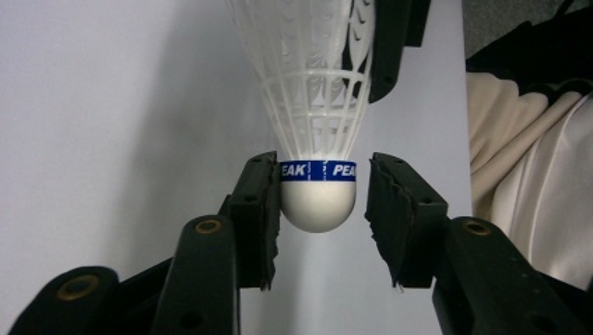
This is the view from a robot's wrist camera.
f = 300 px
> how far is it the white plastic shuttlecock at (318, 105) to point (206, 102)
[centimeters]
Roughly 12.8 centimeters in a straight line.
> How far is the white plastic shuttlecock at (318, 105) from me, looking through this camera? [centimeters]
Its depth is about 8.5 centimeters.
> Along the viewing direction, how far away is point (395, 138)? [centimeters]
Looks like 19.3 centimeters.
> How far is point (119, 106) from where the picture was taken? [centimeters]
It's roughly 19.0 centimeters from the lens.
> Work out which of point (525, 152) and point (206, 102) is closer to the camera.
Point (206, 102) is the nearer one.
> From point (119, 106), how far is point (206, 225)? [centimeters]
I get 15.8 centimeters.
> Would you say point (148, 80) sits under 10 centimeters away from the camera?
nope
> Given point (206, 225) and point (98, 264), return the one closer to the camera.
Point (206, 225) is nearer the lens.
